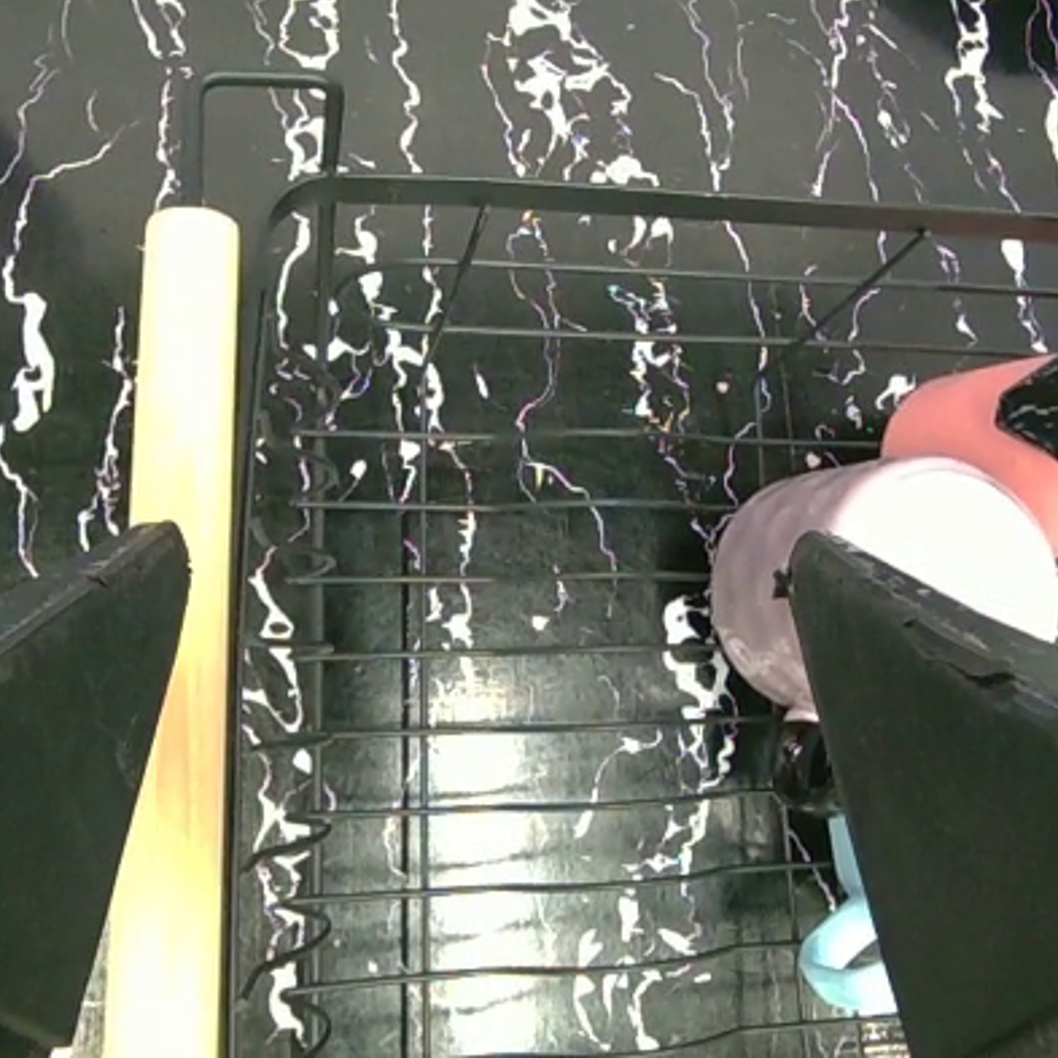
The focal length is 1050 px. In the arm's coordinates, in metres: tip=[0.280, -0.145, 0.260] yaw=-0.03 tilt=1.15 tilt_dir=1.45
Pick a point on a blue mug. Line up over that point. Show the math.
Blue mug: at (852, 989)
Spot straight below the gripper: (355, 651)
Error right in the picture ~ 0.158 m
Error up in the picture ~ -0.105 m
Picture right, in the arm's axes = (cos(yaw), sin(yaw)) = (cos(-0.03), sin(-0.03)) = (1.000, -0.030)
Picture up, in the arm's axes = (-sin(yaw), cos(yaw)) = (0.030, 1.000)
Move = error right * picture right + error up * picture up = 0.158 * (1.000, -0.030) + (-0.105) * (0.030, 1.000) = (0.155, -0.110) m
New position = tip + move = (0.280, -0.145) + (0.155, -0.110) = (0.435, -0.255) m
Length of the move = sqrt(0.155**2 + (-0.110)**2) = 0.190 m
Lined up to begin with (within 0.02 m)? 0.190 >= 0.02, so no
